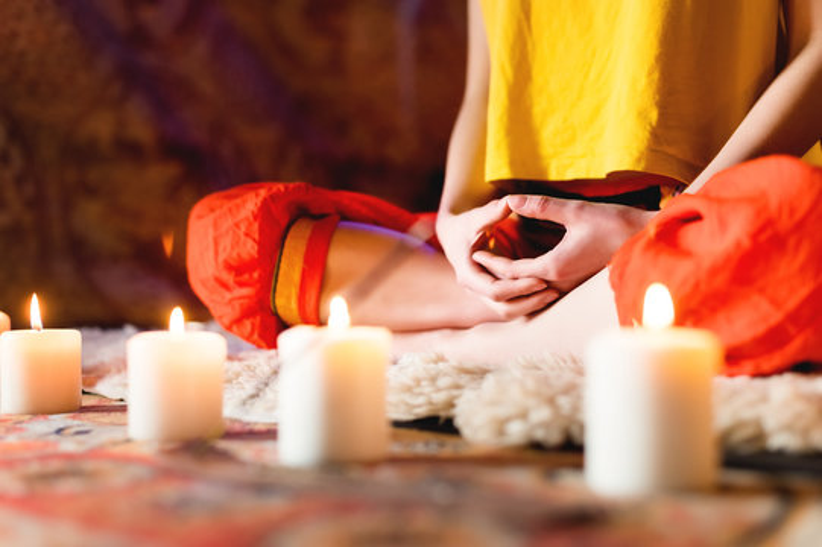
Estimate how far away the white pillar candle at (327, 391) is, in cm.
54.7
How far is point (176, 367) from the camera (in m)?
0.659
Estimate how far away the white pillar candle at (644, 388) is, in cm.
46.2
